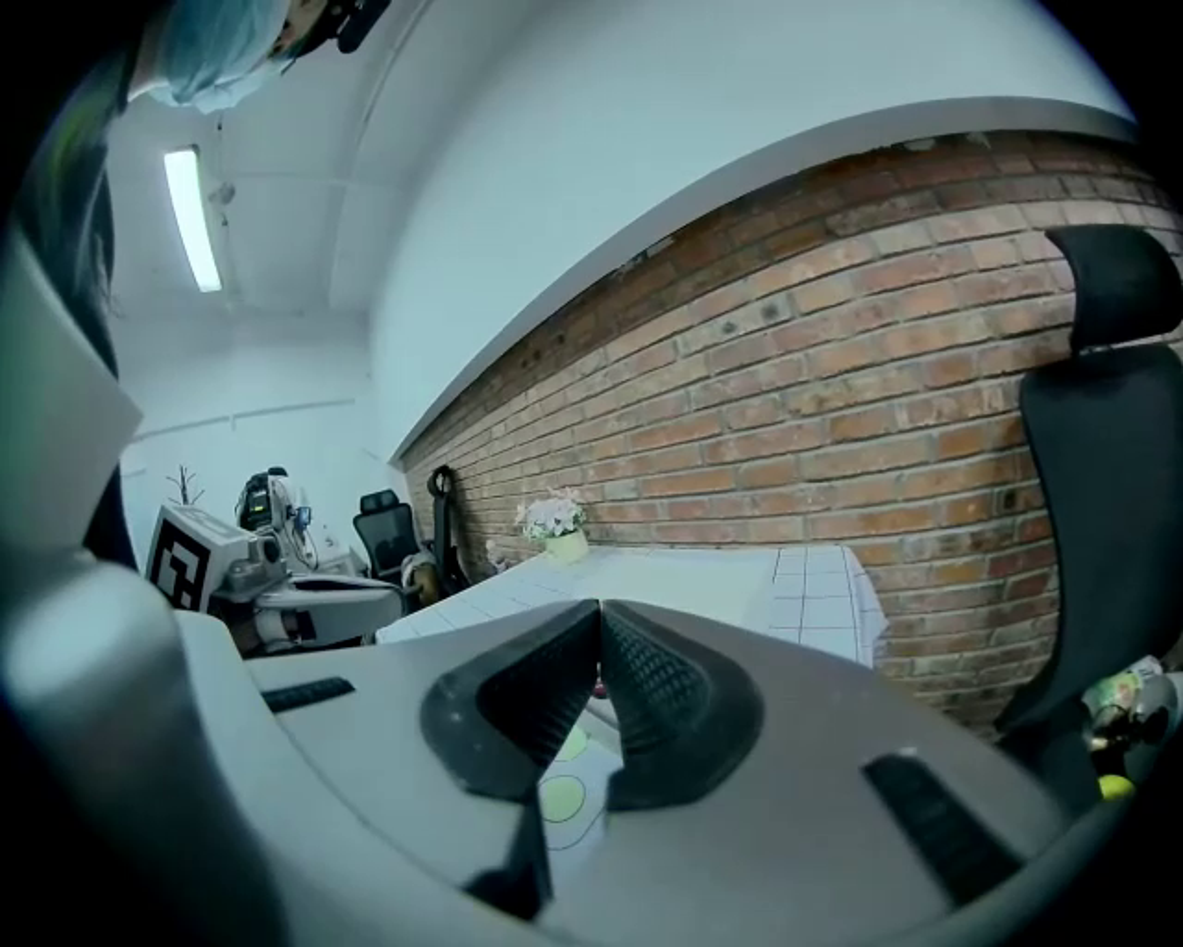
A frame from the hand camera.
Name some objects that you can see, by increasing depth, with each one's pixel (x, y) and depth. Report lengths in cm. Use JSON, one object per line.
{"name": "white flower pot", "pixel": [573, 546], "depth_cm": 72.8}
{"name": "black office chair", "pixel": [440, 485], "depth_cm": 153.2}
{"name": "black office chair", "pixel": [385, 526], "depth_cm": 204.3}

